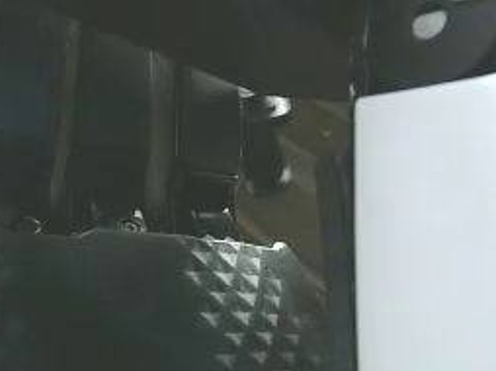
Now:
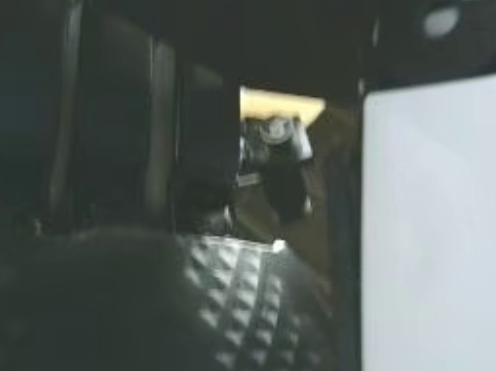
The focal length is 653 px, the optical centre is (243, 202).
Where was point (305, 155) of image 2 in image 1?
[279, 114]
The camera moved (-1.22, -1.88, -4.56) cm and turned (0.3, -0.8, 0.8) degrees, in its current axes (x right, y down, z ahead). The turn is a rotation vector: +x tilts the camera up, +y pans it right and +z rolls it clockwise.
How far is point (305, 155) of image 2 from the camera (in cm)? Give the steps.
In image 1: (279, 114)
Lens distortion: small
With the camera's turn undone = (279, 114) rotated by (-0.3, 0.8, -0.8) degrees = (287, 117)
Shift in y = 117 - 155 = -38 px
Pixels from centre = 117 - 202 = -85 px
Depth = (focal length * move down - pixels from centre * move ahead) / shift = (653 * (-1.88) - (-85) * (-4.56)) / (-38) = (-1227.64 - 387.6) / (-38) = -1615.24 / (-38) = 42.5 cm
